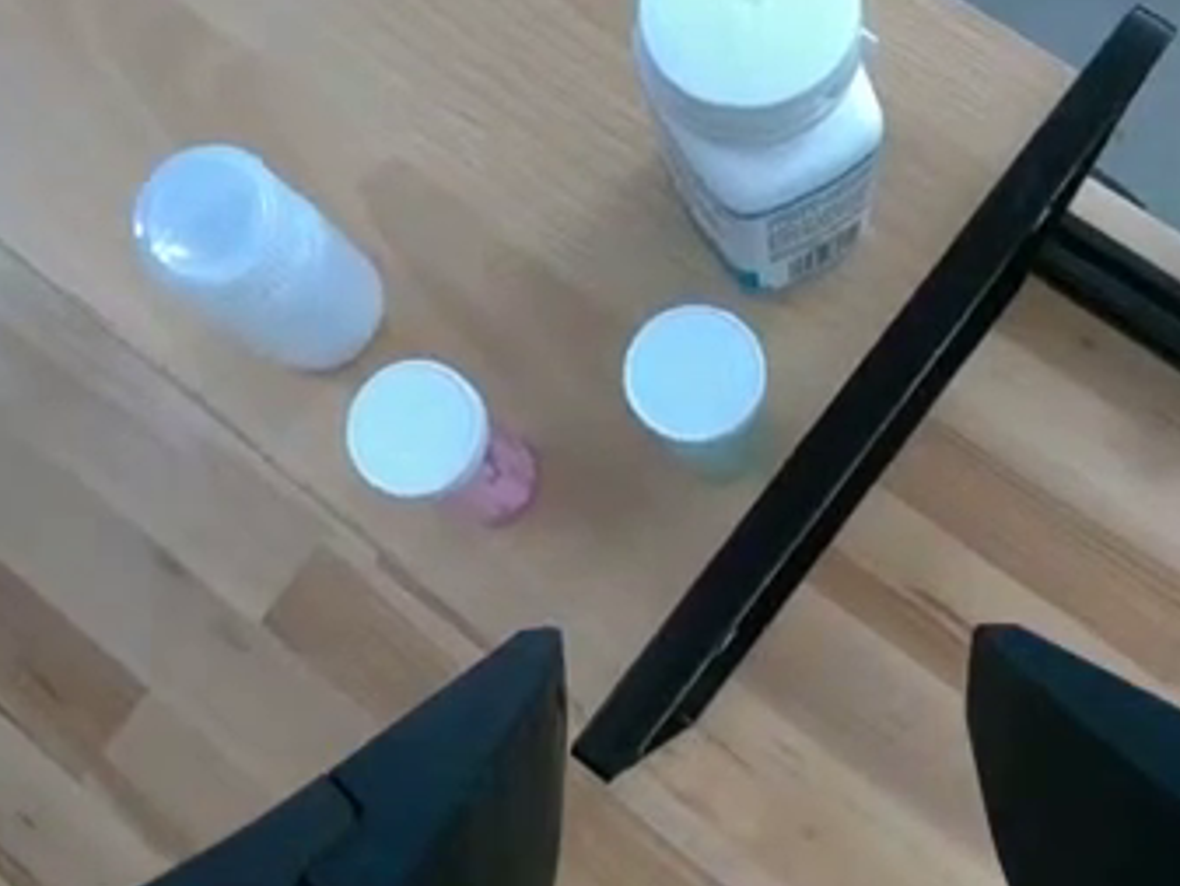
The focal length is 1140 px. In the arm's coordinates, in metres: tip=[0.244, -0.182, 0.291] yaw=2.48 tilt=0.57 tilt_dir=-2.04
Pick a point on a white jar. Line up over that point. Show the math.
White jar: at (751, 1)
Where the gripper would land: (816, 705)
Gap right in the picture ≈ -0.007 m
Gap up in the picture ≈ 0.118 m
Picture right, in the arm's axes = (cos(yaw), sin(yaw)) = (cos(2.48), sin(2.48)) = (-0.789, 0.614)
Picture up, in the arm's axes = (-sin(yaw), cos(yaw)) = (-0.614, -0.789)
Move = gap right × picture right + gap up × picture up = -0.007 × (-0.789, 0.614) + 0.118 × (-0.614, -0.789) = (-0.067, -0.097) m
Goal = tip + move = (0.244, -0.182) + (-0.067, -0.097) = (0.177, -0.279) m
Length of the move = √((-0.067)² + (-0.097)²) = 0.118 m
Lined up to begin with (within 0.02 m)? 0.118 ≥ 0.02, so no
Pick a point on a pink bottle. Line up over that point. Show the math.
Pink bottle: at (432, 453)
Where the gripper would land: (816, 705)
Gap right in the picture ≈ -0.069 m
Gap up in the picture ≈ 0.044 m
Picture right, in the arm's axes = (cos(yaw), sin(yaw)) = (cos(2.48), sin(2.48)) = (-0.789, 0.614)
Picture up, in the arm's axes = (-sin(yaw), cos(yaw)) = (-0.614, -0.789)
Move = gap right × picture right + gap up × picture up = -0.069 × (-0.789, 0.614) + 0.044 × (-0.614, -0.789) = (0.027, -0.077) m
Goal = tip + move = (0.244, -0.182) + (0.027, -0.077) = (0.271, -0.259) m
Length of the move = √(0.027² + (-0.077)²) = 0.082 m
Lined up to begin with (within 0.02 m)? 0.082 ≥ 0.02, so no
